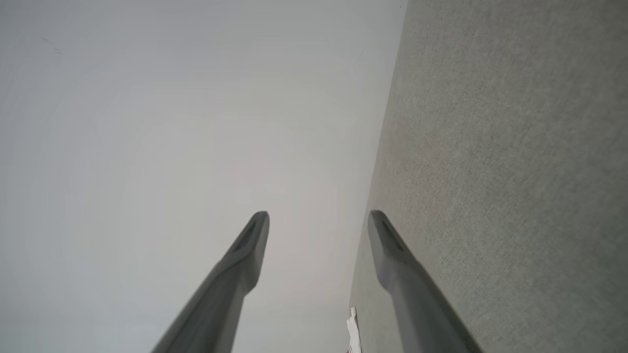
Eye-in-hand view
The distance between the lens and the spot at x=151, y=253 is 64.2 cm.
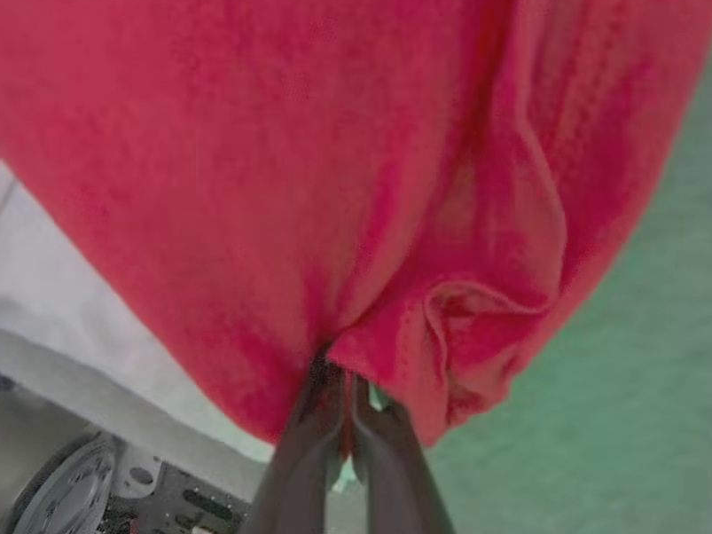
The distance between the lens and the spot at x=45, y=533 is 29.2 cm.
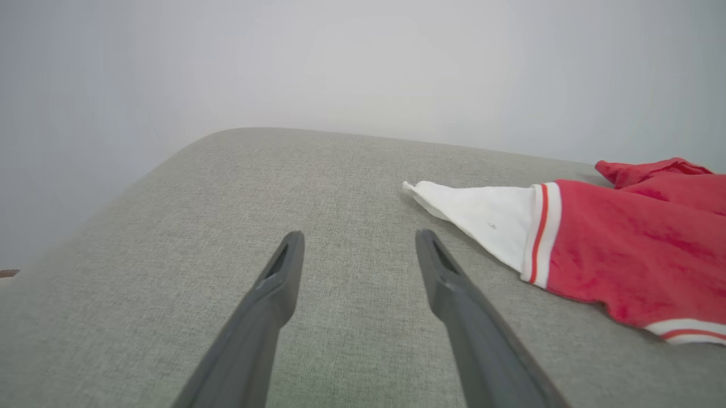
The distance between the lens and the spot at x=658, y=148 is 47.8 cm.
